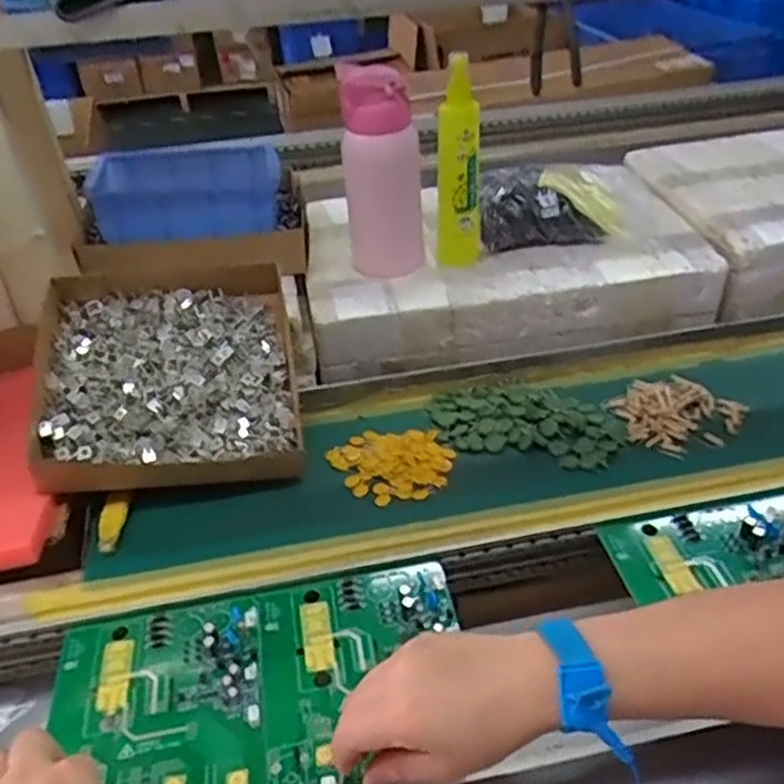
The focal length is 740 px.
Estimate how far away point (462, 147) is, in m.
0.73
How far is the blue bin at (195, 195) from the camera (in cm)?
80.6
